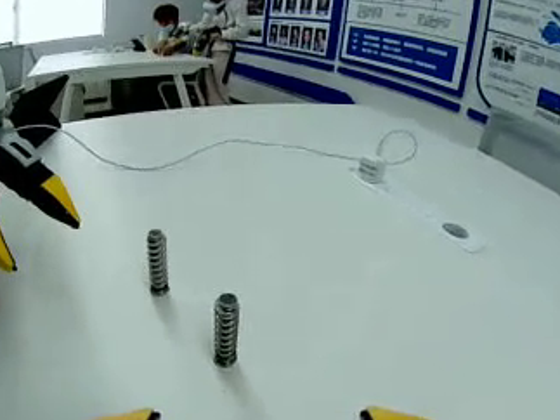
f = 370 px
Can you tell how far the blue-framed wall board at pixel (x=515, y=4) is from the camera?
=> Roughly 1528mm.
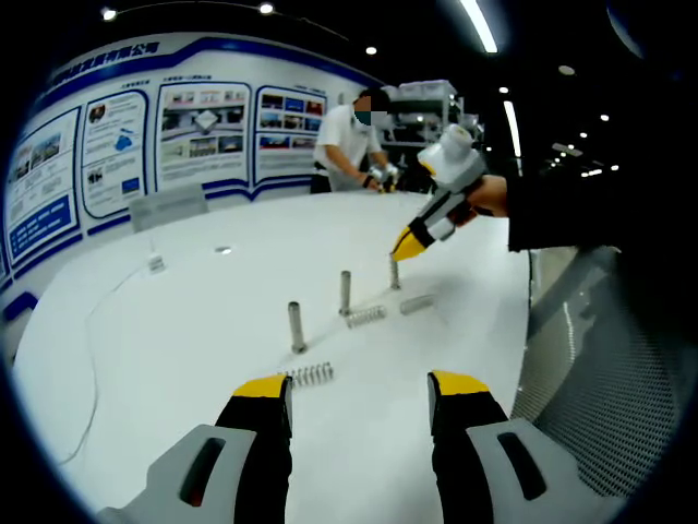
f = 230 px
Can you tell how far point (x=442, y=276) is from the camera?
=> Roughly 407mm.
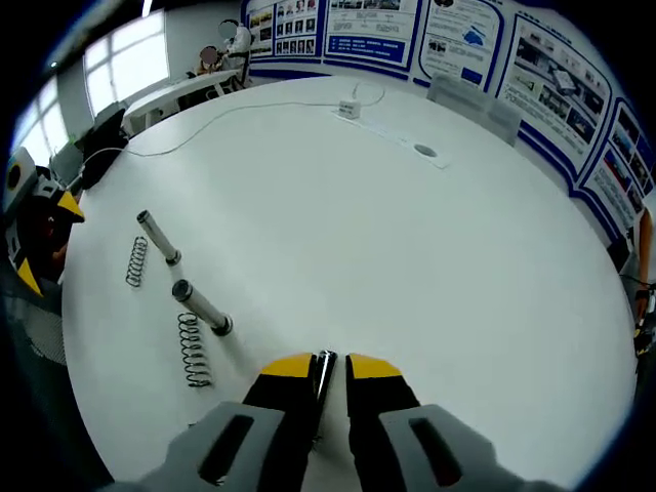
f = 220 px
Can you tell how far point (x=196, y=269) is from the camera?
=> Roughly 156mm.
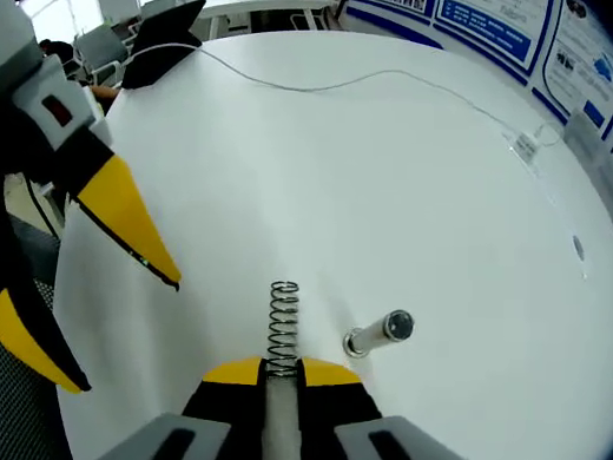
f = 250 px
Can you tell how far point (x=448, y=146) is from the camera?
=> Roughly 238mm.
